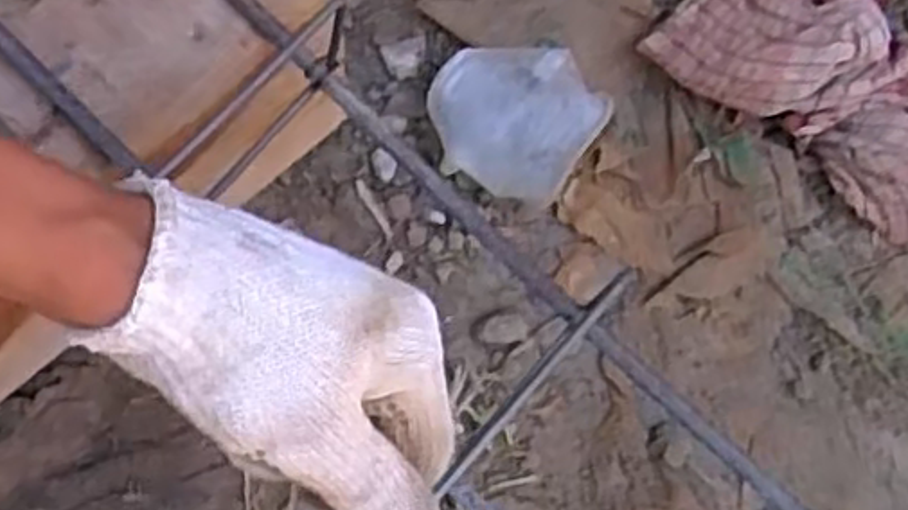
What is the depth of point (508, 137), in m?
0.600
